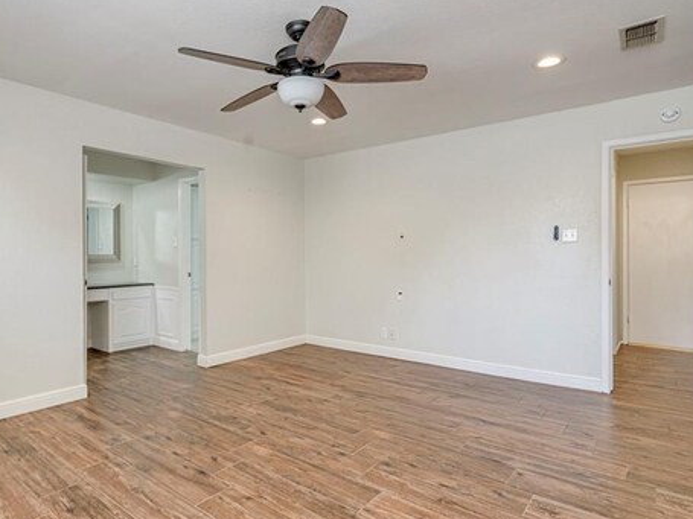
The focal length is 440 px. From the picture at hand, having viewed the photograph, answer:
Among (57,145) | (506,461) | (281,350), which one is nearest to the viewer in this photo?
(506,461)

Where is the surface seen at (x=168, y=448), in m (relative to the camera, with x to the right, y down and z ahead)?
(-1.16, 1.22, 2.67)

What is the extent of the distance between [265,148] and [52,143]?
8.38 feet

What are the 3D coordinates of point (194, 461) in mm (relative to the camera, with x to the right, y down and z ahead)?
(-926, 1223, 2512)

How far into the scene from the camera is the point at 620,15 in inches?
105

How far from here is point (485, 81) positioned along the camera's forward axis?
3513 millimetres

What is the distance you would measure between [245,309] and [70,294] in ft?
6.86

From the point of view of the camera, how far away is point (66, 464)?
2.38m

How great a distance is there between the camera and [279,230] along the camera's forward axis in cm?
573

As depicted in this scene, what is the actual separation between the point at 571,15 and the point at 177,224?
453 centimetres

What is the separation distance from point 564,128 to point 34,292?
488 cm

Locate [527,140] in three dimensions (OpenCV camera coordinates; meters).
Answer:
(1.73, -1.15, 4.55)

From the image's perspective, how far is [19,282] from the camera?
10.3ft

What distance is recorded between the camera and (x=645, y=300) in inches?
250

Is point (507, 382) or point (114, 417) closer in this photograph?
point (114, 417)

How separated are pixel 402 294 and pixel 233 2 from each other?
3753 millimetres

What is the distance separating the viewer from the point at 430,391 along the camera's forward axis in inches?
160

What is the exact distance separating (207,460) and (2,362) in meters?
1.91

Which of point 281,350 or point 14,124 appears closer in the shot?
point 14,124

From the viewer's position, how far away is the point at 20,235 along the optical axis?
315cm

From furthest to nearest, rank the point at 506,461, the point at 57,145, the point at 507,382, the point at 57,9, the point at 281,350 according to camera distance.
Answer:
the point at 281,350 → the point at 507,382 → the point at 57,145 → the point at 506,461 → the point at 57,9

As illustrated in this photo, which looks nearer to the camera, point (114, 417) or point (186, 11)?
point (186, 11)

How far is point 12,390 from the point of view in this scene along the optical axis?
10.1ft
